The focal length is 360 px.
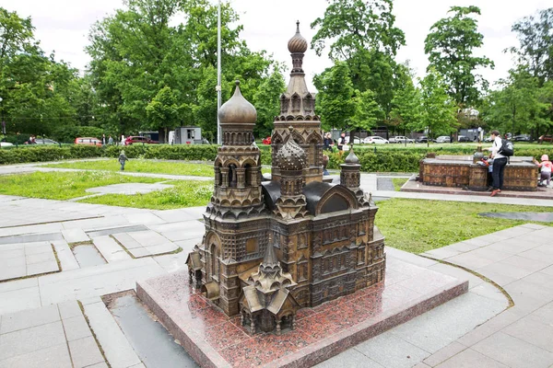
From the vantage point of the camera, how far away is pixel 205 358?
4.48 m

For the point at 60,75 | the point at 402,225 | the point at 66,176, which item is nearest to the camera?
the point at 402,225

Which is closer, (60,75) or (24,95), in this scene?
(24,95)

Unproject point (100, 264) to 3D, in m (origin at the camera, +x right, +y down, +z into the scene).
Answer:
(-4.04, 1.86, 8.27)

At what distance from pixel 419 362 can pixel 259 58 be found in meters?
39.0

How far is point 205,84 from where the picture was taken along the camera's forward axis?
3550cm

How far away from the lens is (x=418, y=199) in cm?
1597

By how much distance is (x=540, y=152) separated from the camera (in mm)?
26531

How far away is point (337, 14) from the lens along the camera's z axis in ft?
129

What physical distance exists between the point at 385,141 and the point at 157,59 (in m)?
34.0

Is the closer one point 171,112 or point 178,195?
point 178,195

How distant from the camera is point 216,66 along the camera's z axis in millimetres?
40844

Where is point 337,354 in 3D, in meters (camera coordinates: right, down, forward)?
(0.83, 2.31, 4.84)

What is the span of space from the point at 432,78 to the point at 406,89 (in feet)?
39.4

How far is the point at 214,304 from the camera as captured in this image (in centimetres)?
587

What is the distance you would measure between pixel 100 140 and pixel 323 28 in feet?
116

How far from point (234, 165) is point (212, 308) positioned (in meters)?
2.34

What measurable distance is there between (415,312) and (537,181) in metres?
15.9

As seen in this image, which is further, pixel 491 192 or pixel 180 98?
pixel 180 98

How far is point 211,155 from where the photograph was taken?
32938 mm

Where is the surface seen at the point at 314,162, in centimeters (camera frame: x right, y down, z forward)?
(69, -39, 647)

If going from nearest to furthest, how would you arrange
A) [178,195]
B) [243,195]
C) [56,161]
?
[243,195]
[178,195]
[56,161]

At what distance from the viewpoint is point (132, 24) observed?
40.2 meters
